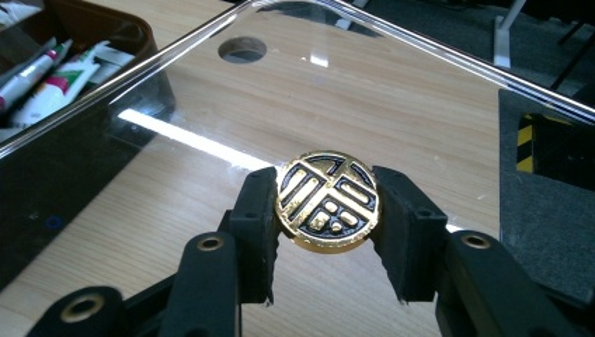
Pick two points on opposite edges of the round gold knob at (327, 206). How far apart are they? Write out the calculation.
Real size ~ 3.1 cm
Endpoints: (327, 150), (327, 252)
Size in the image = 252 - 150 = 102 px
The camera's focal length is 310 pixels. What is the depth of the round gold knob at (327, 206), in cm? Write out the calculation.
Distance from the camera = focal length * real size / size in the image = 310 * 3.1 / 102 = 9.4 cm
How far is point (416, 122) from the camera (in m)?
0.260
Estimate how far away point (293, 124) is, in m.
0.253
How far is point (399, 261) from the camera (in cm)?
7.7
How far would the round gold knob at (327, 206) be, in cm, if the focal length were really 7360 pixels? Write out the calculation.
Distance from the camera = focal length * real size / size in the image = 7360 * 3.1 / 102 = 223.7 cm
